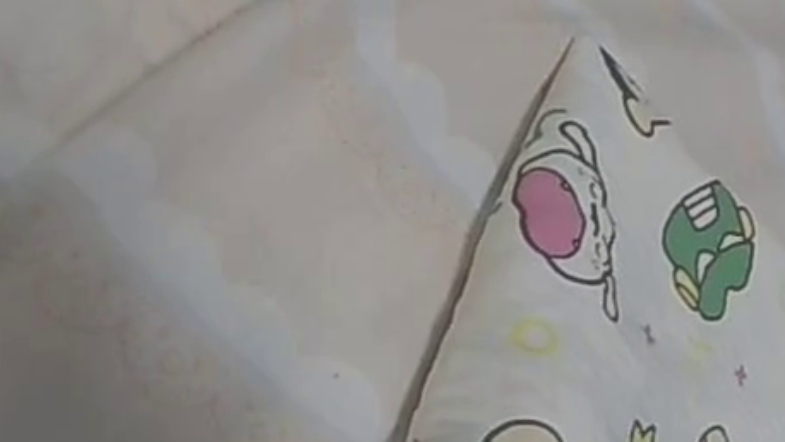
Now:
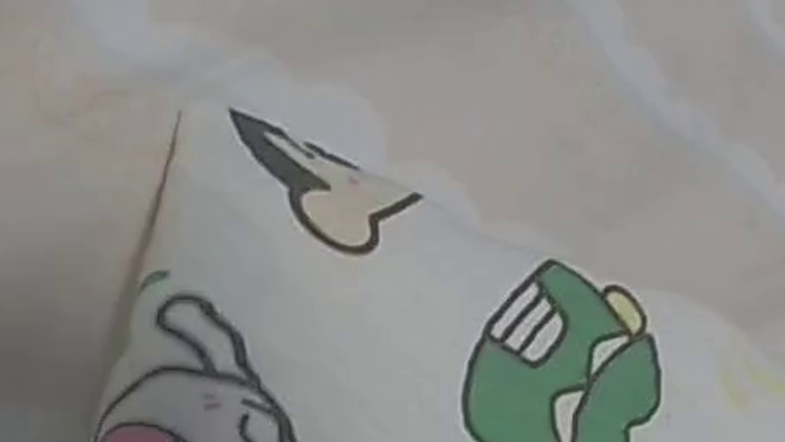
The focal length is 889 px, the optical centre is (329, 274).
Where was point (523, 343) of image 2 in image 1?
[696, 215]
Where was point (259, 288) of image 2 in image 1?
[603, 132]
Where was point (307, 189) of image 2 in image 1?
[628, 96]
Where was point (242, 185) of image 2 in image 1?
[602, 81]
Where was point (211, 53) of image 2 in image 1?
[586, 16]
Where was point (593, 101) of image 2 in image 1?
[746, 119]
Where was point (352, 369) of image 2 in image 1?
[632, 187]
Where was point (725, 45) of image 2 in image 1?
out of view
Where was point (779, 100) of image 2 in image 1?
out of view
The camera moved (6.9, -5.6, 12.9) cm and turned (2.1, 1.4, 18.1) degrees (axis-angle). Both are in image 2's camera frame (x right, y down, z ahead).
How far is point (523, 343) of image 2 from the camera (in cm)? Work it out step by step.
Match in image 1: (696, 215)
Lens distortion: too large to triangulate
Depth ~ 15.1 cm
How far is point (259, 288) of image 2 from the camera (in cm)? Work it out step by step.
Match in image 1: (603, 132)
Lens distortion: too large to triangulate
Depth ~ 12.5 cm
